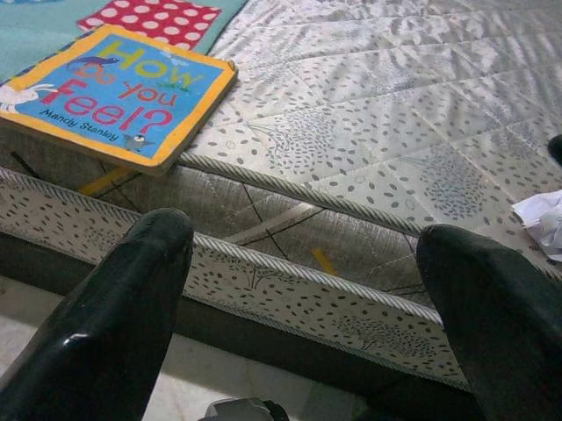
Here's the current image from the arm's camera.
Operator: does point (515, 344) sit further than 8.3 cm away from the lens
1: No
2: Yes
Robot: 1
Operator: Roughly how far is point (205, 365) from point (295, 65) in the actual scene?
1: 47.7 cm
2: 21.8 cm
3: 227.6 cm
4: 104.2 cm
Robot: 1
Operator: Is point (368, 202) located more distant from the camera compared to point (205, 365)?
1: No
2: Yes
Robot: 1
Operator: Guess how far point (246, 120) is from the lens.
1: 3.9 cm
2: 35.9 cm
3: 8.2 cm
4: 17.1 cm
Robot: 2
Operator: What is the distance between the camera and point (456, 65)?
1: 51.8 cm
2: 93.8 cm
3: 28.6 cm
4: 15.8 cm
Robot: 1
Operator: Which of point (295, 65) or point (485, 249) is the shorter distance from the camera?
1: point (295, 65)
2: point (485, 249)
Robot: 2
